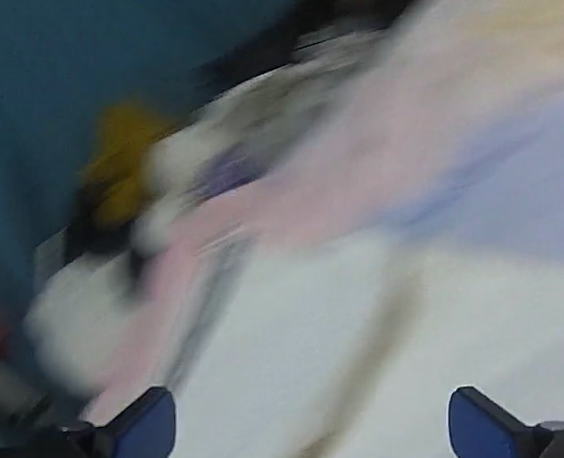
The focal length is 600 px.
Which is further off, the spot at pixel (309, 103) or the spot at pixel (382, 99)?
spot at pixel (309, 103)

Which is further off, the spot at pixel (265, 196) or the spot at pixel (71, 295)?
spot at pixel (71, 295)

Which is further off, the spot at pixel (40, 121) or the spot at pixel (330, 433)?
spot at pixel (40, 121)

